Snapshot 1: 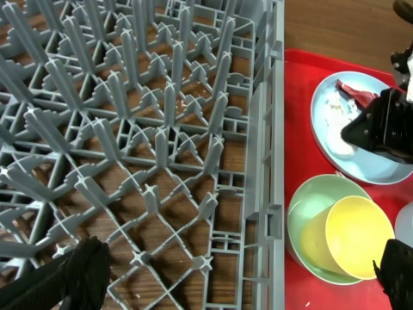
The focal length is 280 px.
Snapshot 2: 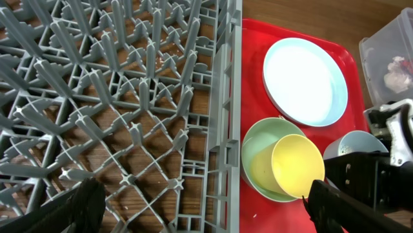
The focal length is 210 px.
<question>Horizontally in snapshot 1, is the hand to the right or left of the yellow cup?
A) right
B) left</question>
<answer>B</answer>
